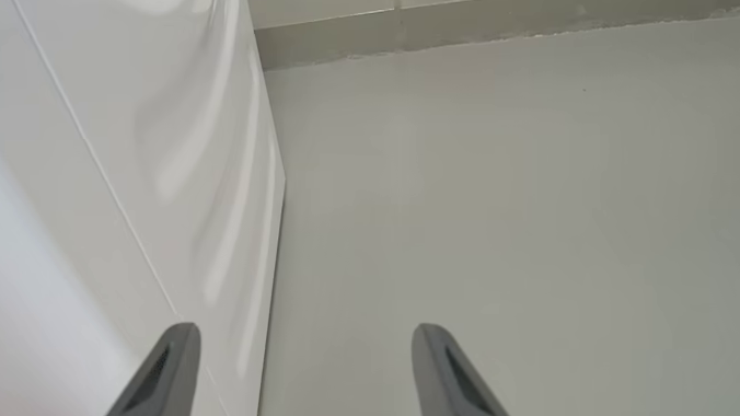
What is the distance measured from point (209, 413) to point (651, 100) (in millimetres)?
780

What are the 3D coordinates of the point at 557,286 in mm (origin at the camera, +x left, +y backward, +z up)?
(-198, -602, -85)

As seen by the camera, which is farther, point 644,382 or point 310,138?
point 310,138

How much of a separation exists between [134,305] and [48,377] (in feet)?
0.208

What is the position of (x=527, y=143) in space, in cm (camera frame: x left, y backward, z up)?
(-21.2, -80.6, 8.4)

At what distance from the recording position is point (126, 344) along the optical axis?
0.241m

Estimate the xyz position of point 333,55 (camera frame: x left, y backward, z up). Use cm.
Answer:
(7.3, -104.1, 27.6)

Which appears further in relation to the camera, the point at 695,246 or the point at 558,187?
the point at 558,187

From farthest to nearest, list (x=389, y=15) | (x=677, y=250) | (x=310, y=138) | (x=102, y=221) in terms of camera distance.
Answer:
(x=389, y=15) → (x=310, y=138) → (x=677, y=250) → (x=102, y=221)

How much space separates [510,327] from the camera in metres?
0.563

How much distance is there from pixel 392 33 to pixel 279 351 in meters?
0.671

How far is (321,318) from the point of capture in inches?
22.97

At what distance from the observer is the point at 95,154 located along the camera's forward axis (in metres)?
0.233

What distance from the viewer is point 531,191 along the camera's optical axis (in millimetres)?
727

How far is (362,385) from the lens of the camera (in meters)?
0.516

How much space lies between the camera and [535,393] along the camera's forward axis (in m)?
0.503

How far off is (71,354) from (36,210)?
0.298ft

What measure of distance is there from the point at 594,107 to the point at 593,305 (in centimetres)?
38.0

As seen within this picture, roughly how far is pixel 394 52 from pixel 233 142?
2.039ft

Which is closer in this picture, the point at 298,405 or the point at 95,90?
the point at 95,90

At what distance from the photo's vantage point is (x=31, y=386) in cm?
25.8

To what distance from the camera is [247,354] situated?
463 millimetres

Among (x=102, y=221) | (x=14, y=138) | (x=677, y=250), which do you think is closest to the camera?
(x=14, y=138)
